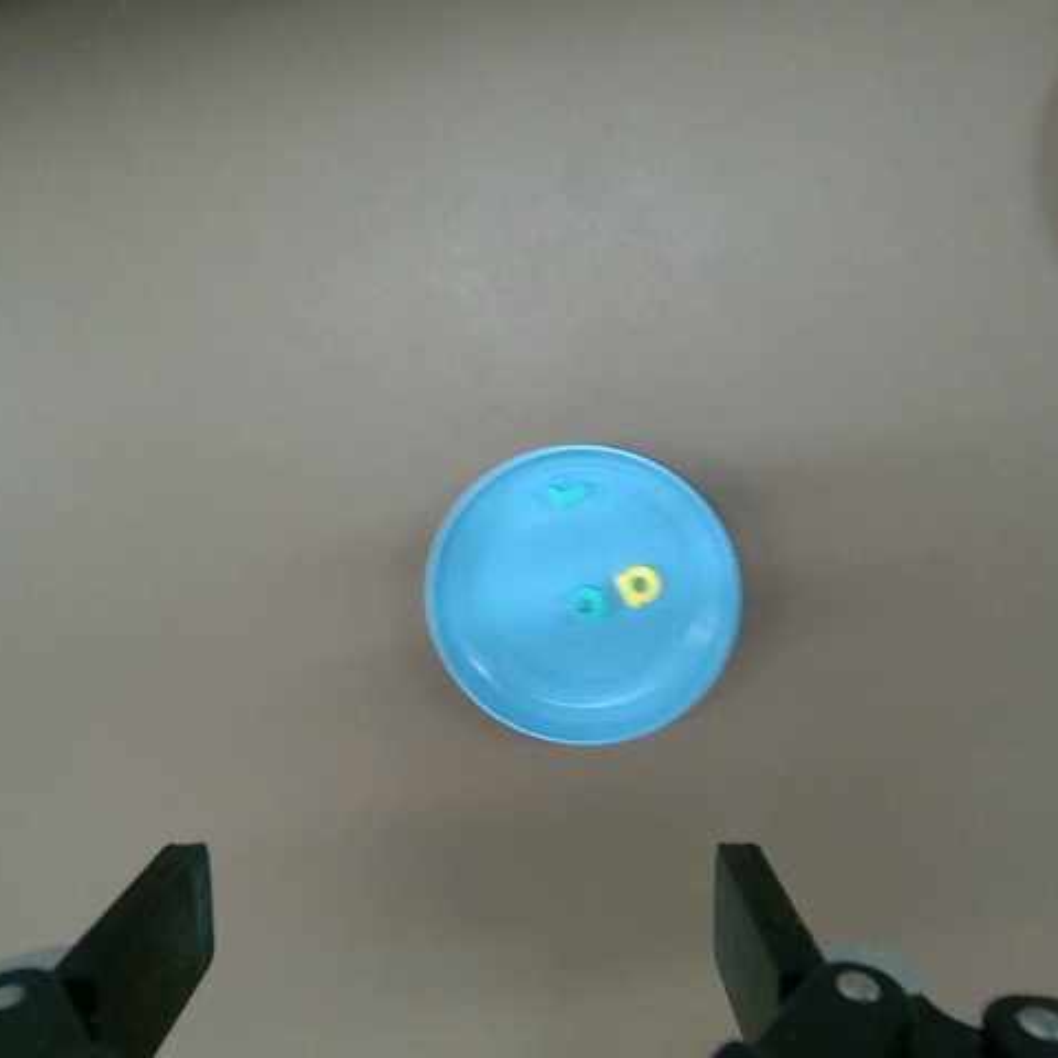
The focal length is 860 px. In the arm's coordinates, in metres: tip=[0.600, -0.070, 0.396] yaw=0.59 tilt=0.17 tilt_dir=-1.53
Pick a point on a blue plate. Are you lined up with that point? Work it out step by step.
Blue plate: pixel (585, 596)
Spot straight below the gripper: (560, 493)
Gap right in the image ≈ 0.017 m
Gap up in the image ≈ -0.068 m
Image right, in the arm's axes = (cos(yaw), sin(yaw)) = (cos(0.59), sin(0.59)) = (0.831, 0.556)
Image up, in the arm's axes = (-sin(yaw), cos(yaw)) = (-0.556, 0.831)
Move = gap right × image right + gap up × image up = 0.017 × (0.831, 0.556) + (-0.068) × (-0.556, 0.831) = (0.052, -0.047) m
New position = tip + move = (0.600, -0.070) + (0.052, -0.047) = (0.652, -0.117) m
Distance to move = √(0.052² + (-0.047)²) = 0.070 m
Lined up (within 0.02 m)? 0.070 ≥ 0.02, so no
